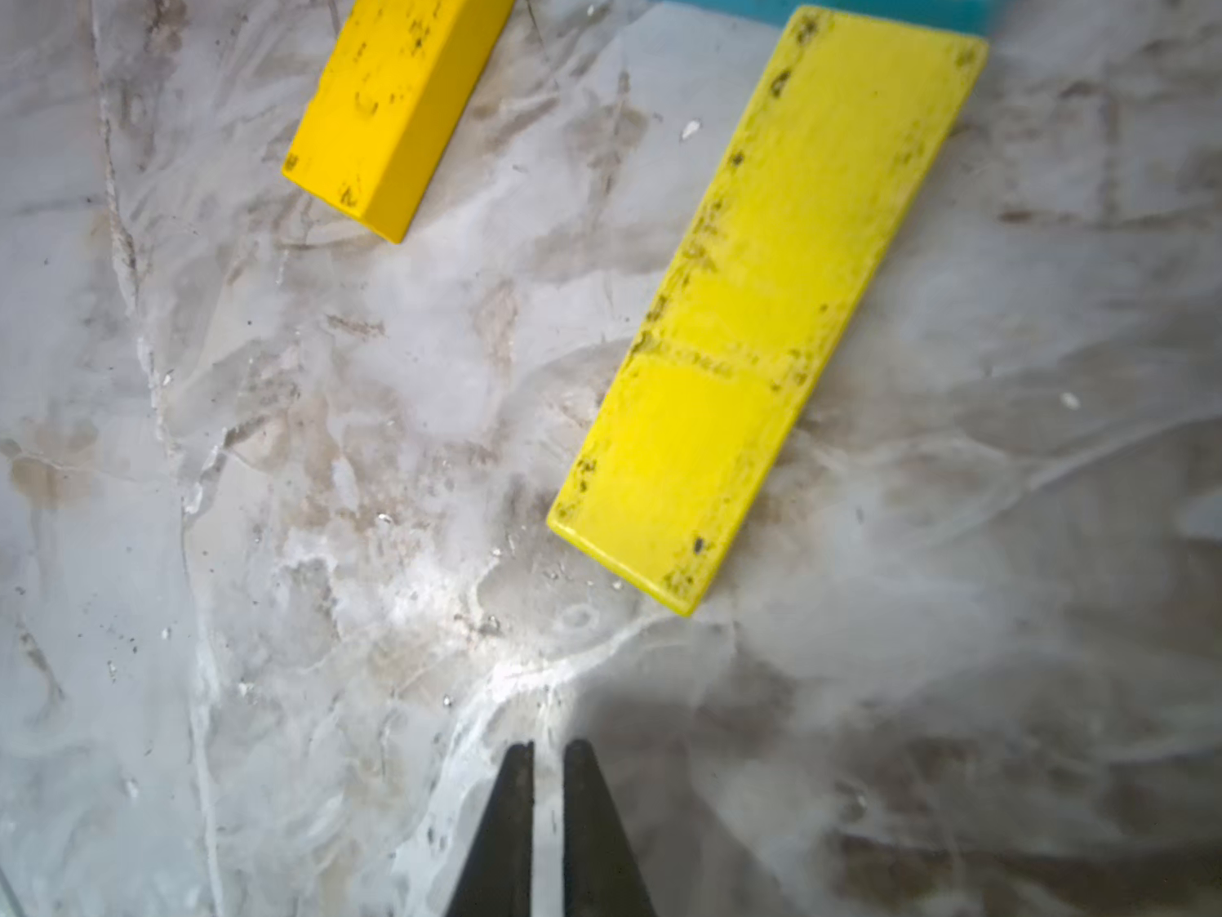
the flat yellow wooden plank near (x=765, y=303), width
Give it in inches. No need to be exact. Around 1 inch
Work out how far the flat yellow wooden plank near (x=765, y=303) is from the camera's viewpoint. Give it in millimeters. Around 85 millimeters
